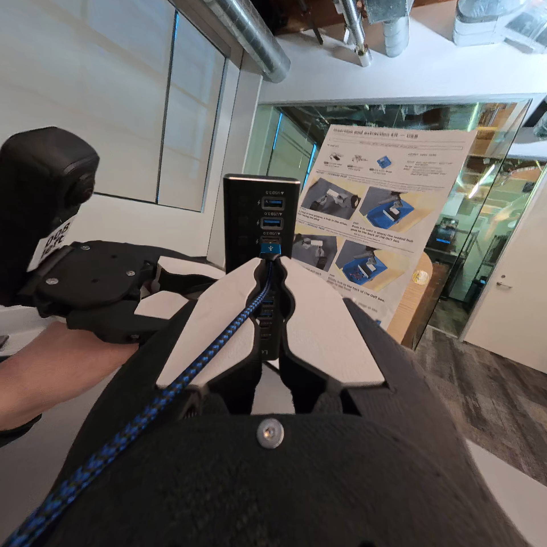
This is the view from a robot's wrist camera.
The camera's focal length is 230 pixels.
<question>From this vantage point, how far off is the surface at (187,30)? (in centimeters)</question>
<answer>257.9</answer>
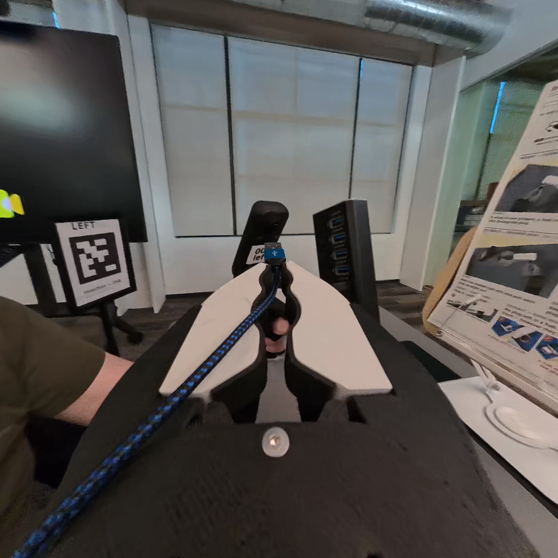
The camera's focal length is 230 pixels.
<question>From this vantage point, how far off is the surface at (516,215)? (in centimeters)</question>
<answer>38.4</answer>
